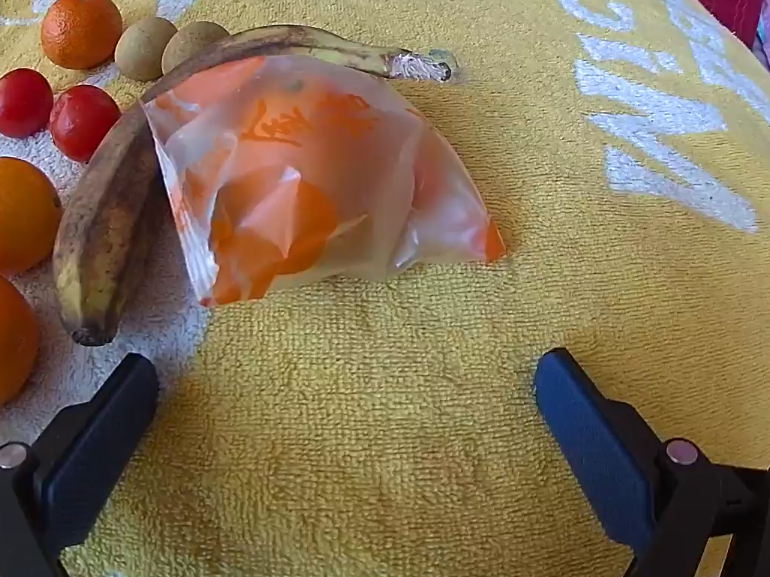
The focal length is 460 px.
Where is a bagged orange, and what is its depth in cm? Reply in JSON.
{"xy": [302, 171], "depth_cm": 8.7}
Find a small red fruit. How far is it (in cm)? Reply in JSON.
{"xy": [85, 113], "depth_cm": 13.5}
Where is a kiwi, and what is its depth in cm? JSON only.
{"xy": [197, 35], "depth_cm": 15.4}
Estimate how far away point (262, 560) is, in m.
0.079
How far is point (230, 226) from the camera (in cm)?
8.3
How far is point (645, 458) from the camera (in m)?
0.061
